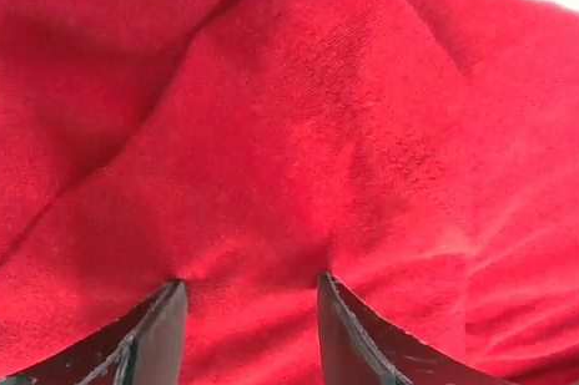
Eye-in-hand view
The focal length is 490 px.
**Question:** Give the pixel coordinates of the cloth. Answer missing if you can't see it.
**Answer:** column 258, row 114

